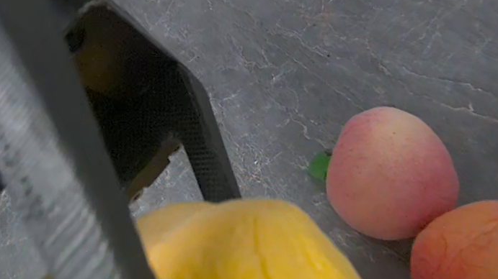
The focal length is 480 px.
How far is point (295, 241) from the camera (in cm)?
8.3
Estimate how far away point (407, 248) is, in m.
0.30
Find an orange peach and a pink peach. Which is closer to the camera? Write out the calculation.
Orange peach: at (488, 258), depth ≈ 22.4 cm
Pink peach: at (393, 177), depth ≈ 26.1 cm
Compare the depths: 22.4 < 26.1
Closer: orange peach
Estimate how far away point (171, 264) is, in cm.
7.8
